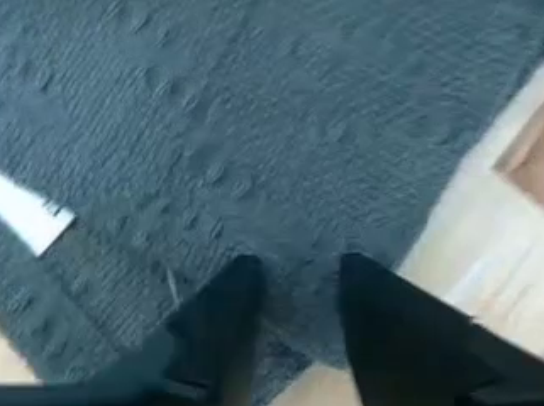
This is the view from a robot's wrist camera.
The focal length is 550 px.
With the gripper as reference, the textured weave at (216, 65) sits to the left.
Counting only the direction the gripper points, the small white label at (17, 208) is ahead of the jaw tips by 0.6 inches.
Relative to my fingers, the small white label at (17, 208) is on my left.
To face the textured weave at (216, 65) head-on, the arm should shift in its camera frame up.
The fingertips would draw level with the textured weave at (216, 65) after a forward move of 1.0 inches.
